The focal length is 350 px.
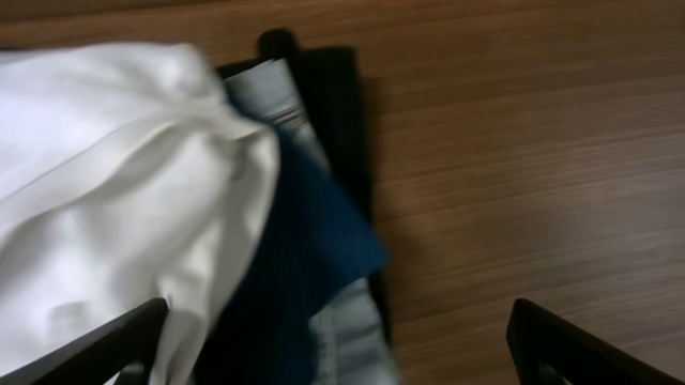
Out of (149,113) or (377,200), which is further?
(377,200)

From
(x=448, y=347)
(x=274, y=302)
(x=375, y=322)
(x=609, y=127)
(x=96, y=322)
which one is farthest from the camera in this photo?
(x=609, y=127)

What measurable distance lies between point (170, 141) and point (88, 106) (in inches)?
1.15

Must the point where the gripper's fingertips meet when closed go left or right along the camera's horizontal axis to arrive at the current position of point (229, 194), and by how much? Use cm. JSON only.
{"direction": "left", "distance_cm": 3.9}

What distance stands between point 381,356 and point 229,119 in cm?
12.5

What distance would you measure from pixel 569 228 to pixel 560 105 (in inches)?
3.47

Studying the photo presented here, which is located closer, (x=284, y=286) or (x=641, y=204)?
(x=284, y=286)

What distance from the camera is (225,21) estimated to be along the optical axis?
0.247 metres

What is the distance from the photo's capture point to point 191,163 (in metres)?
0.119

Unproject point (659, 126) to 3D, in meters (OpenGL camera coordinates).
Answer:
(0.229, 0.049, -0.248)

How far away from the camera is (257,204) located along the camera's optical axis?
0.423ft

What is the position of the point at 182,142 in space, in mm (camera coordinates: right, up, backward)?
(-55, 17, -118)

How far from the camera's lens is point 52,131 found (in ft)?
0.373

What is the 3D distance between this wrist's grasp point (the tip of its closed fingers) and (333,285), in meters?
0.070

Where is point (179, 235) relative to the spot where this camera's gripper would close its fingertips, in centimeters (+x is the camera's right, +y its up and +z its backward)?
(-5.4, 2.0, -2.1)

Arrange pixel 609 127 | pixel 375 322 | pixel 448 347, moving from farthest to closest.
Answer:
1. pixel 609 127
2. pixel 448 347
3. pixel 375 322

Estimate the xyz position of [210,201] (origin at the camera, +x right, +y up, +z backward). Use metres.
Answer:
(-0.046, -0.003, -0.119)

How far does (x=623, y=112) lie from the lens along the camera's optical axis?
0.817ft

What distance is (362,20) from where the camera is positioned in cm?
25.1

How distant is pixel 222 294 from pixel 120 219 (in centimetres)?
4.1

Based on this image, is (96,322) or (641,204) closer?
(96,322)

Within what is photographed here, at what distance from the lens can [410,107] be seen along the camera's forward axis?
0.244 meters

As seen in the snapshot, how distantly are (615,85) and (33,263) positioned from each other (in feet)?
1.137

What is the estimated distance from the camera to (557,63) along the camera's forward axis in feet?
0.827

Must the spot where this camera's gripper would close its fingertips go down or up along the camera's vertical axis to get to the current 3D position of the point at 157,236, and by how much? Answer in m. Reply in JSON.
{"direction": "up", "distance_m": 0.019}

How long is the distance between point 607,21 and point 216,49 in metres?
0.289

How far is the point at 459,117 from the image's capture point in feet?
0.800
